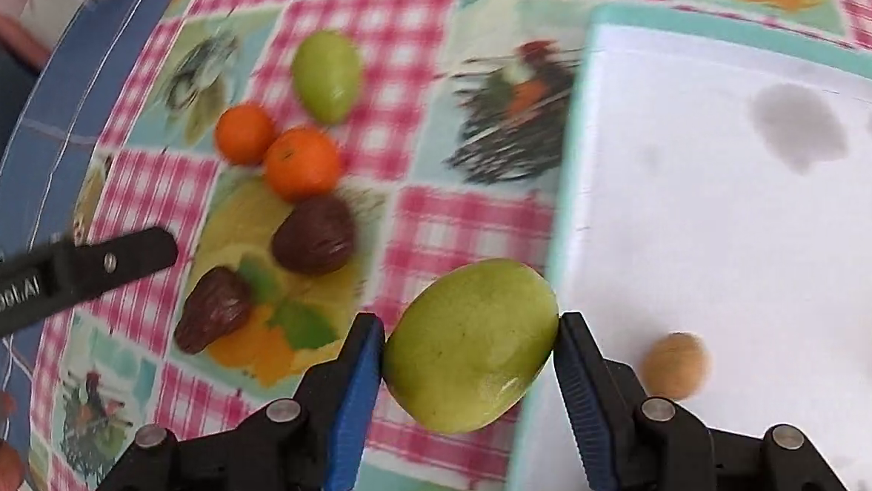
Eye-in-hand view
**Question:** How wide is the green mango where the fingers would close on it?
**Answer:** 2.0 inches.

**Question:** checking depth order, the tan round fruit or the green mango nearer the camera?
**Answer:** The green mango.

